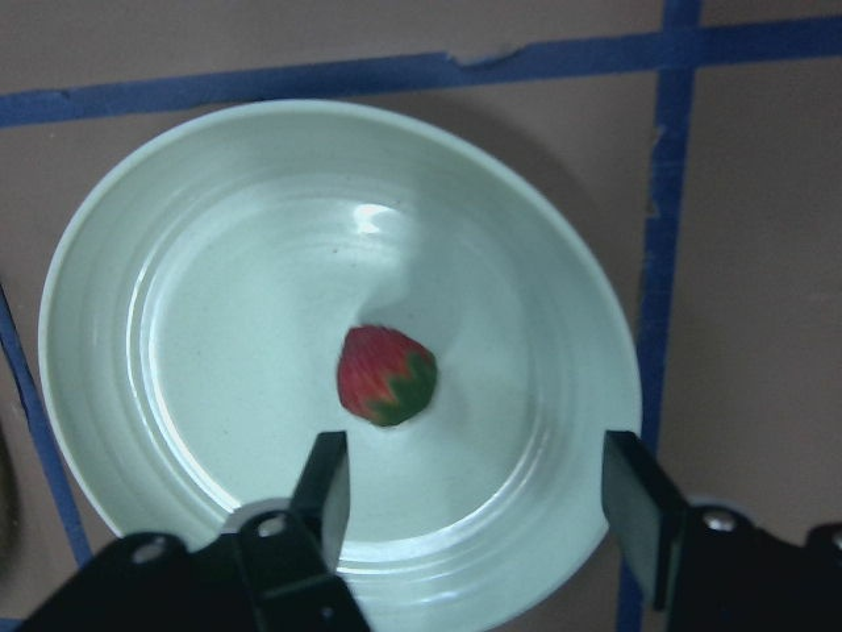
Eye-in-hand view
What would you say the width of the strawberry is?
Approx. 32mm
How far off is the strawberry from whoever took this picture?
Approx. 195mm
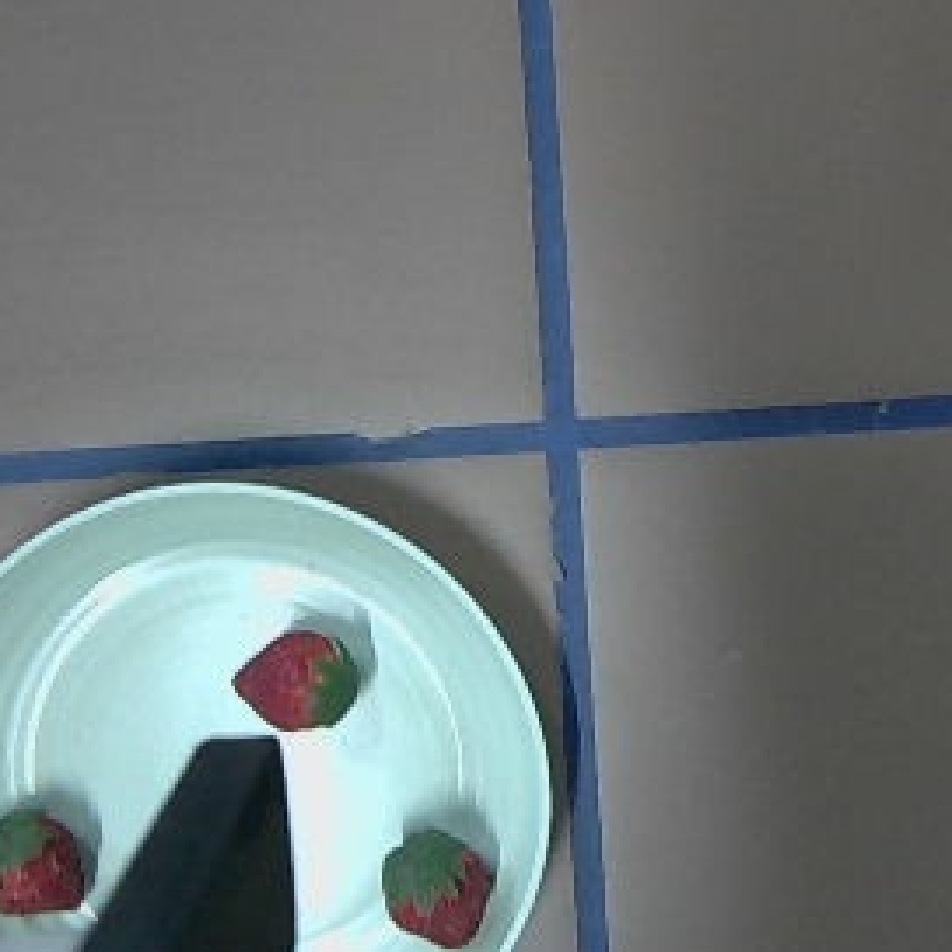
How far off is the strawberry at [439, 883] from whoever took this picture?
Approx. 491mm
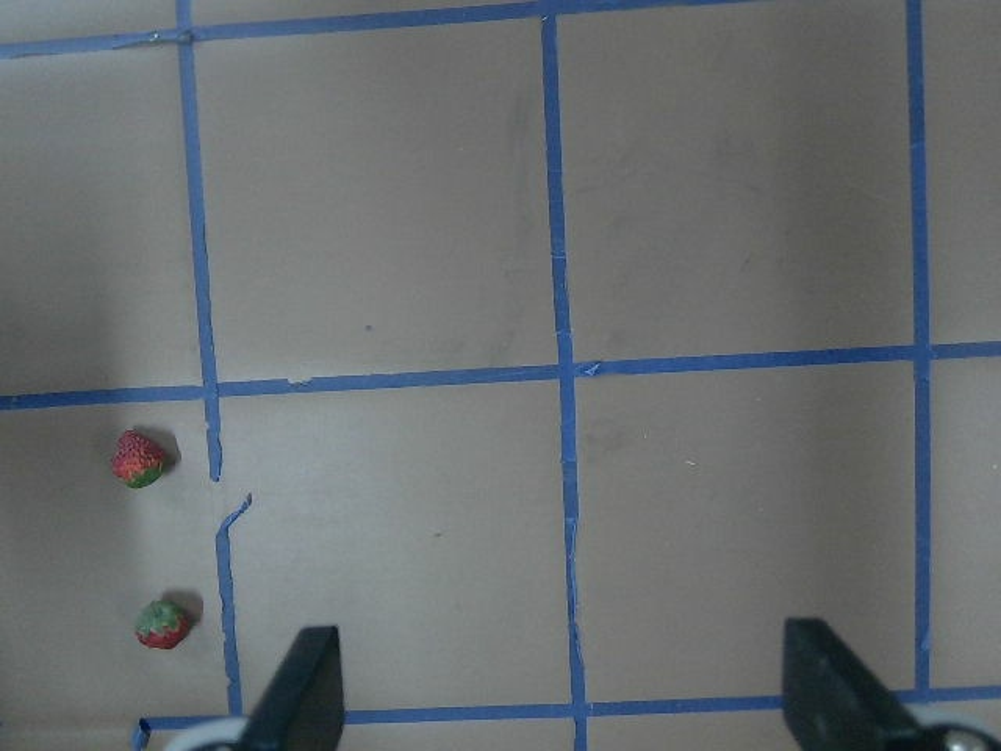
How far off is the strawberry at [136, 462] from whoever took this picture?
Approx. 491mm
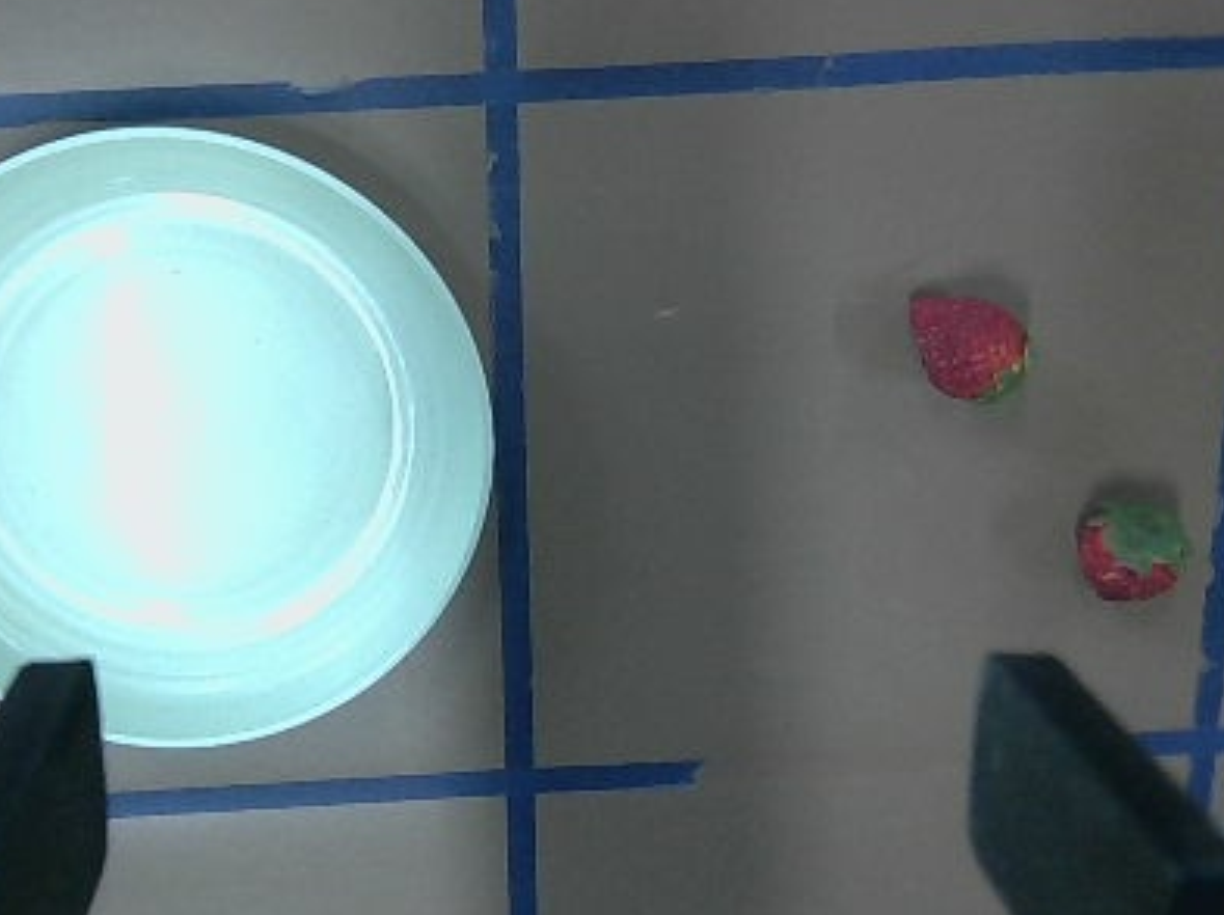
How far off is the strawberry at [970, 340] from whoever took this picture?
Approx. 441mm
